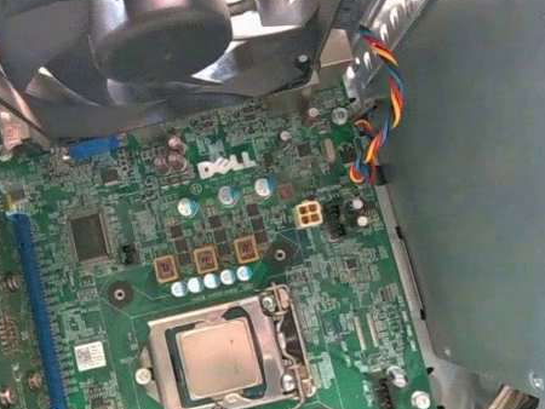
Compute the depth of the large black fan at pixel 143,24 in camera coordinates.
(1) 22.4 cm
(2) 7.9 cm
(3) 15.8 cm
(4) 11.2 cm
(4) 11.2 cm

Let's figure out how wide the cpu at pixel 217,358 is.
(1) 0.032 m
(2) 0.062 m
(1) 0.032 m

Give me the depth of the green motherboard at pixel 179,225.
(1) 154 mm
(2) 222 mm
(2) 222 mm

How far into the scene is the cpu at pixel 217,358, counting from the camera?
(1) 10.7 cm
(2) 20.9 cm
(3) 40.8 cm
(2) 20.9 cm

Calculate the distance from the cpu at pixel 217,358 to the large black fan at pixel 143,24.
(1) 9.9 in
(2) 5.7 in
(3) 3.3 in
(2) 5.7 in

